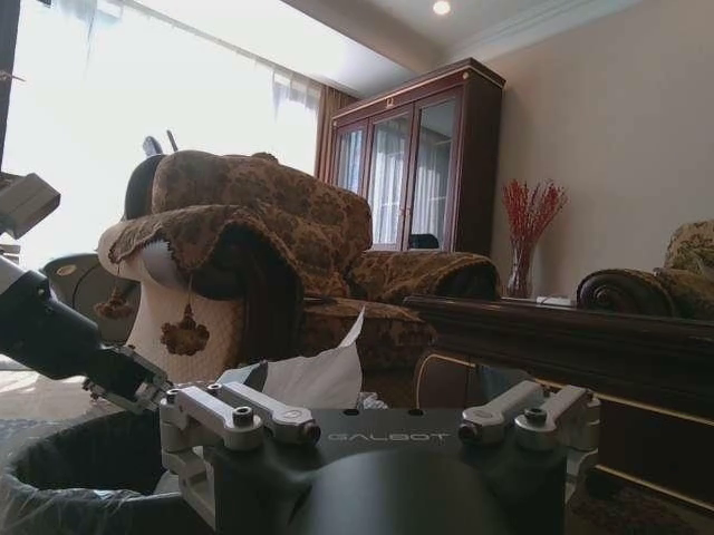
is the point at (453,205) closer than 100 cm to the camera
no
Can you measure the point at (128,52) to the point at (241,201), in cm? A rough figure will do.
Best guess: 238 cm.
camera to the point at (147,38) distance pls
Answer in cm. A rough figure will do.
That's 324 cm.
